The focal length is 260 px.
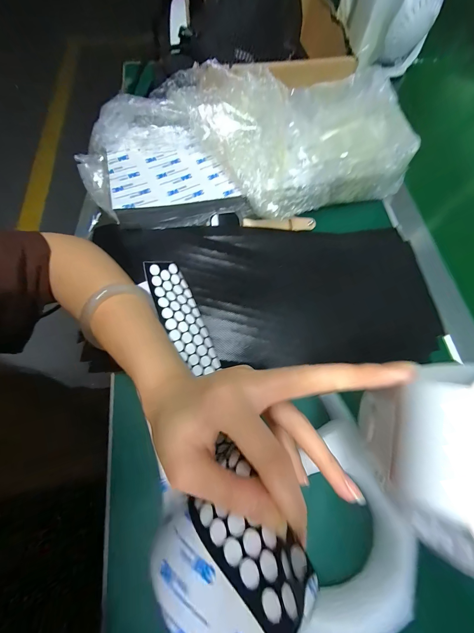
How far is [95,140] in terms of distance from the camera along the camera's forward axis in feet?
0.972

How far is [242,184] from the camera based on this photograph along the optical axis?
0.924 feet

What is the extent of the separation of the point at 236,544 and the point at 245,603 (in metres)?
0.019

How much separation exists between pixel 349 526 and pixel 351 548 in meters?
0.014

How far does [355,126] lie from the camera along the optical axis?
0.980 feet

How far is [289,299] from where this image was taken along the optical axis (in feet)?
1.079

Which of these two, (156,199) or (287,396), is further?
(156,199)

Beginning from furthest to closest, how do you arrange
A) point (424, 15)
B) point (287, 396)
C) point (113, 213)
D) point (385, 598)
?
point (424, 15), point (113, 213), point (385, 598), point (287, 396)

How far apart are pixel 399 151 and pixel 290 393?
302mm

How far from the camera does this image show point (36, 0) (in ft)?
0.784

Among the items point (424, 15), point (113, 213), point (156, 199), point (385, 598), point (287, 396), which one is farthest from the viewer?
point (424, 15)

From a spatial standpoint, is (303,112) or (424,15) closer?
(303,112)

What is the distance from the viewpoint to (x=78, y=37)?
1.106 ft

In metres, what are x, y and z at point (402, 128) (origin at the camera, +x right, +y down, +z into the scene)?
(0.182, -0.206, 0.283)

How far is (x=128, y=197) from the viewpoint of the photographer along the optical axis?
279 millimetres

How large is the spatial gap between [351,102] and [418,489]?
40.2 cm

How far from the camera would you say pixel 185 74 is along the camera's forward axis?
0.294 meters

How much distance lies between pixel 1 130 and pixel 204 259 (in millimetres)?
407

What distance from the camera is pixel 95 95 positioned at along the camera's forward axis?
0.432 meters

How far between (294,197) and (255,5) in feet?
0.723

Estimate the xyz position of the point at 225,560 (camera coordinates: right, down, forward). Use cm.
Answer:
(-0.5, 11.5, 12.1)

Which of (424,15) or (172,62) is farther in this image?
(424,15)

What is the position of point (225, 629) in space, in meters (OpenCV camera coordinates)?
(-0.005, 0.135, 0.111)
